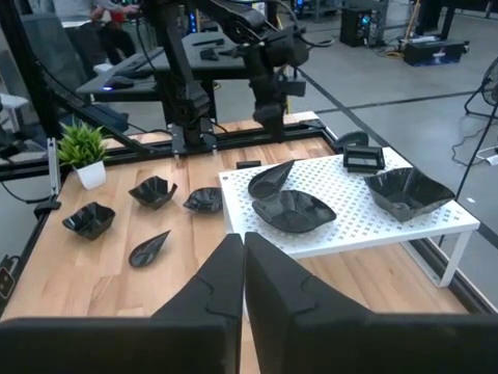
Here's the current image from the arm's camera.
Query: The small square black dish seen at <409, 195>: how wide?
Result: 9.3 cm.
